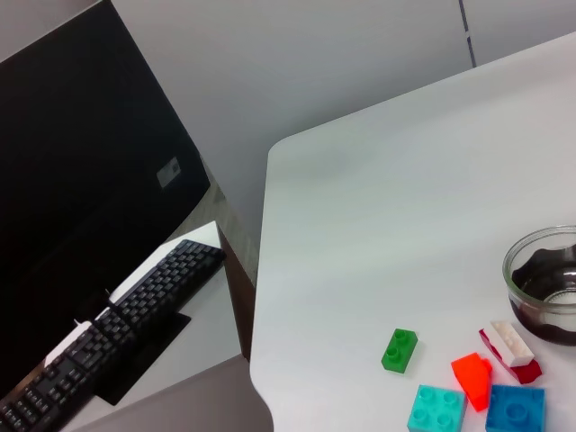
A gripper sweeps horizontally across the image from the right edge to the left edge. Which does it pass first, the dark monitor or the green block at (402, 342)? the green block
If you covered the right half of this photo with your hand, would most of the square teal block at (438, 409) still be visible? no
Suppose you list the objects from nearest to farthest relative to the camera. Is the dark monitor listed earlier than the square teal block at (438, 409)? no
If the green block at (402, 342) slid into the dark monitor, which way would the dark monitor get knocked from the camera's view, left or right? left
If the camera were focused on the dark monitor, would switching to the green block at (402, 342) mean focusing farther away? no
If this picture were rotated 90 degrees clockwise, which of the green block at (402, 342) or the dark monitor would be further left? the green block
